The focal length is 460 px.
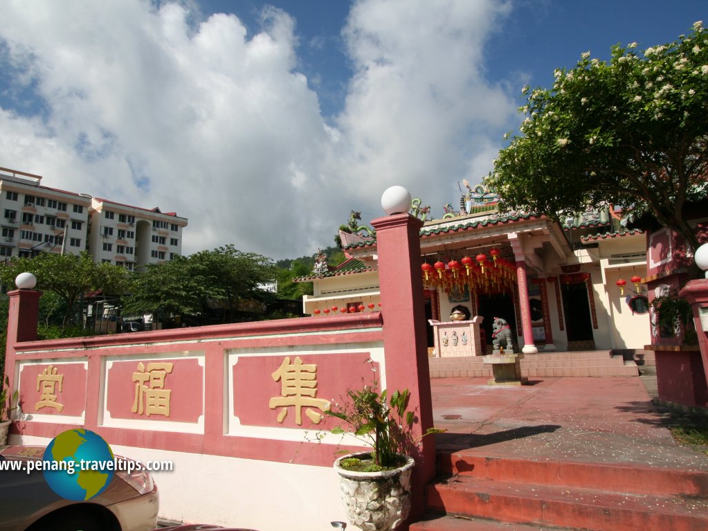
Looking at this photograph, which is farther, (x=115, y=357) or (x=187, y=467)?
(x=115, y=357)

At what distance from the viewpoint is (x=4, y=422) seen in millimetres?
6988

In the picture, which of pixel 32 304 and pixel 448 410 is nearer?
pixel 448 410

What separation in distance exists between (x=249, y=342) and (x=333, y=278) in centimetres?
1446

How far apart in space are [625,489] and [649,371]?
8.65 m

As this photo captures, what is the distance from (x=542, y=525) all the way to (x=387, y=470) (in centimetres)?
110

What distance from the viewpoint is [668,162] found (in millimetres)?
4374

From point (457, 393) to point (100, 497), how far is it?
238 inches

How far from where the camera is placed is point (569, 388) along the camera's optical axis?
26.5 ft

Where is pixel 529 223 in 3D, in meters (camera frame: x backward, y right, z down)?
(-11.01, 4.18, -1.01)

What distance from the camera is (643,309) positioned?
22.2ft

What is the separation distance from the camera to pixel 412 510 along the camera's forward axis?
3.52 meters

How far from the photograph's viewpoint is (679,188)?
4245 millimetres

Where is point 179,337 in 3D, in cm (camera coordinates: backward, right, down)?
(-531, -201, 83)

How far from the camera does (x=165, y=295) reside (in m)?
23.4

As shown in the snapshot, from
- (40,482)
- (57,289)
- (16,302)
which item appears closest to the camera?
(40,482)

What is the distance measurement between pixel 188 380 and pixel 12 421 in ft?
13.6

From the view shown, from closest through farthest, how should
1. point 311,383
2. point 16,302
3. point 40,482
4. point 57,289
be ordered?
point 40,482 → point 311,383 → point 16,302 → point 57,289

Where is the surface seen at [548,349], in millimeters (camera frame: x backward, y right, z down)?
(-13778, 5815, 2508)

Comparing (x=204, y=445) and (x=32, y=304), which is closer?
(x=204, y=445)

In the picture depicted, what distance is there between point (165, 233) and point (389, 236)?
60294 millimetres

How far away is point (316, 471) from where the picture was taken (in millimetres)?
4096

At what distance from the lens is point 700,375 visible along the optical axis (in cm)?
499
